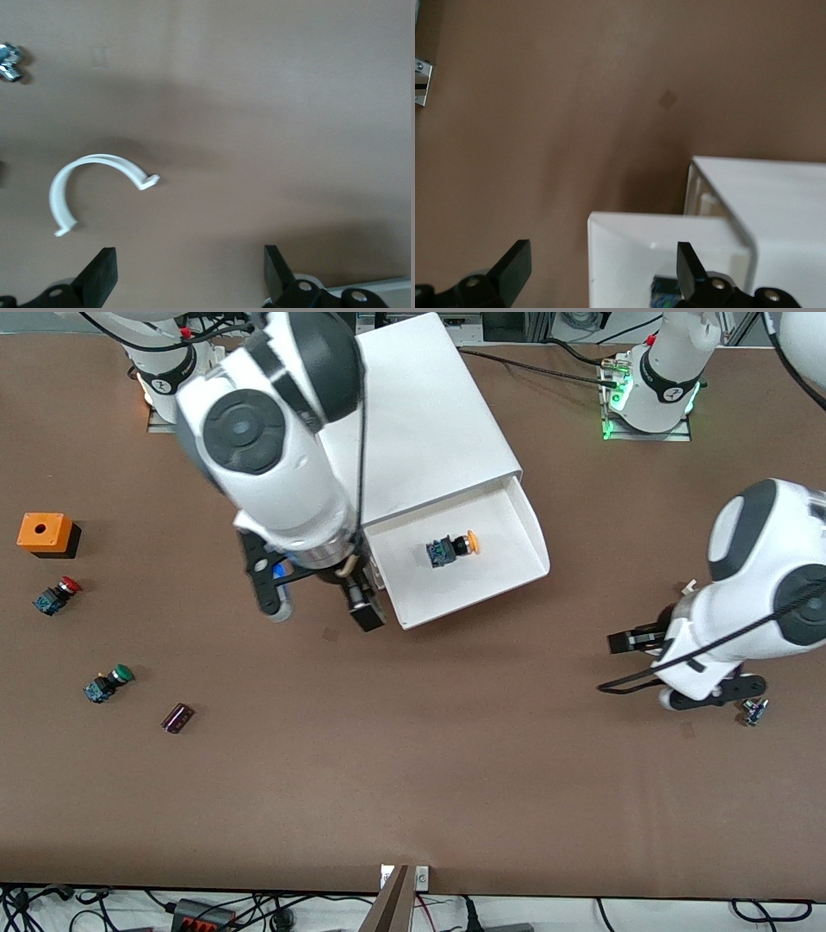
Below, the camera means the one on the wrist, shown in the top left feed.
How far is the white curved clip at column 59, row 192 from the end of the gripper fingers in cm? Format: JSON
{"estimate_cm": 33.0}
